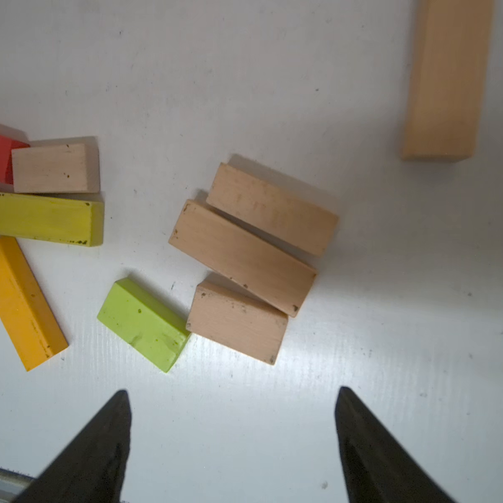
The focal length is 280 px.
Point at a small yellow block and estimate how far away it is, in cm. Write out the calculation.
Position in the image: (19, 215)
Opposite edges: (41, 239), (45, 196)
Apparent size = sqrt((45 - 41)^2 + (239 - 196)^2) = 43 px
Real size: about 2.9 cm
Depth = focal length * real size / apparent size = 280 * 2.9 / 43 = 18.9 cm
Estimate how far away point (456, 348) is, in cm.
17.2
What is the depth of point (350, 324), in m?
0.18
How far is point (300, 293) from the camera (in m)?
0.17
